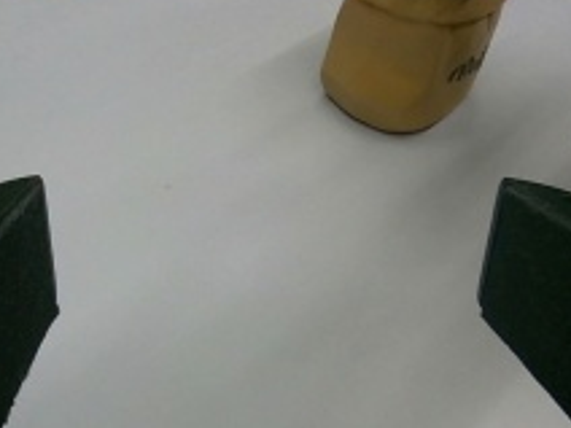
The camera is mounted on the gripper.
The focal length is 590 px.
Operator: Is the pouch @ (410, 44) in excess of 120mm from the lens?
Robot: Yes.
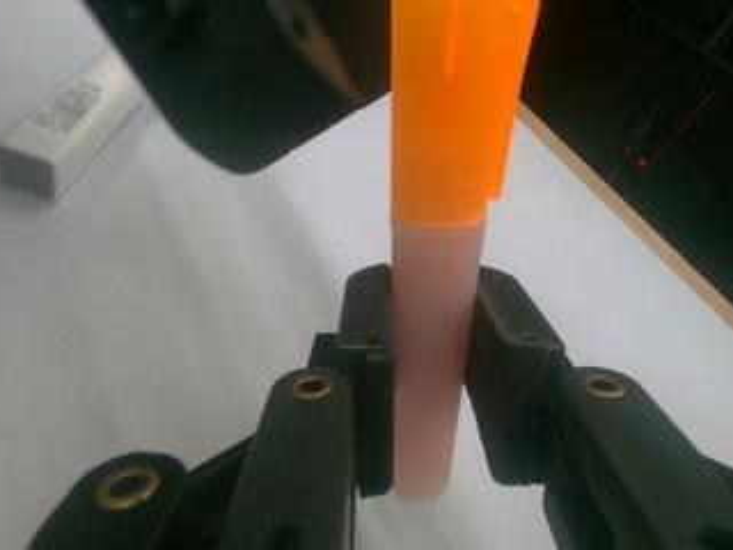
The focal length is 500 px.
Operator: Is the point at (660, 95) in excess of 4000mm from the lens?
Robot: No.
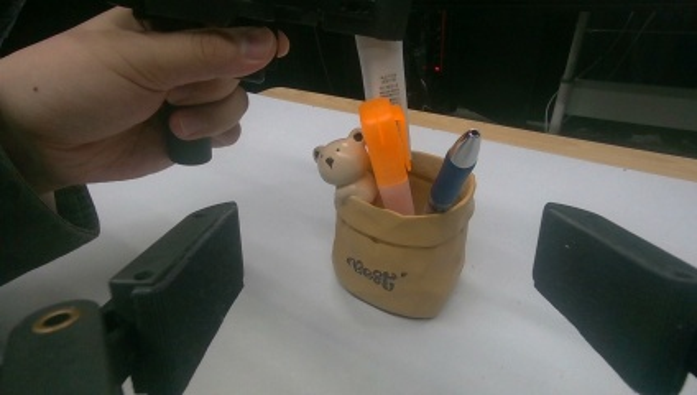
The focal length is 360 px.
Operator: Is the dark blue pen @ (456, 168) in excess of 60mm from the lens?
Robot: Yes.
